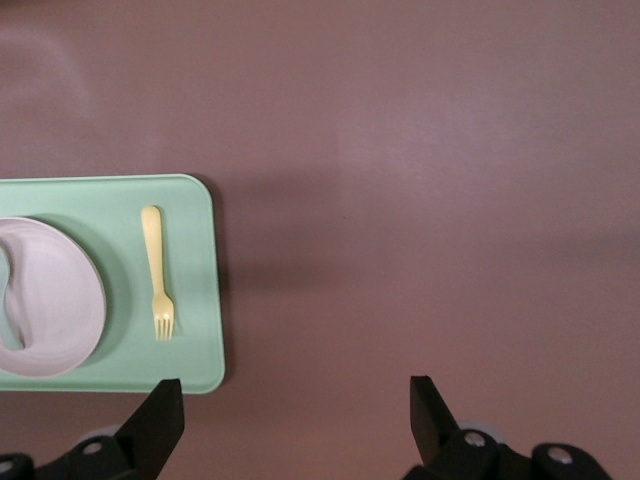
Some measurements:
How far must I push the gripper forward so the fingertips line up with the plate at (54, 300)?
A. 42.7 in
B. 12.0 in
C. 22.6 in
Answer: B
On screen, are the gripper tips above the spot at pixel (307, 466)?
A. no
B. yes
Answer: B
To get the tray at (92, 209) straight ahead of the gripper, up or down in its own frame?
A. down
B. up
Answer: B
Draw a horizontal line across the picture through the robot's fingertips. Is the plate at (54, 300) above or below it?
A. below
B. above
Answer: B
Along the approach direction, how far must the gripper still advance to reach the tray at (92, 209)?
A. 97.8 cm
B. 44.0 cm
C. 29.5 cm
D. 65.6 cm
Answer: C
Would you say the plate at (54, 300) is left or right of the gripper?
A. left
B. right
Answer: A
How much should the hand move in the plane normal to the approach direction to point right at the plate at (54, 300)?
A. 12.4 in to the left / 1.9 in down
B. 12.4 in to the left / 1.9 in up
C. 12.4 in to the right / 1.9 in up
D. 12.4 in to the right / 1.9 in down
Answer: A
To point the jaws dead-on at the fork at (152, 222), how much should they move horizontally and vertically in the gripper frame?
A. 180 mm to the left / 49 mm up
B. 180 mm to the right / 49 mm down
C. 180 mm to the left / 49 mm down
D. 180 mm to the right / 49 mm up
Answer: A
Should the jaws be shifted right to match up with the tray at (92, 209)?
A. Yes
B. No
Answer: B
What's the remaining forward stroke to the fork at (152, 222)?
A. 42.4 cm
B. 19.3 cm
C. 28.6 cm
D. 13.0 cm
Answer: C
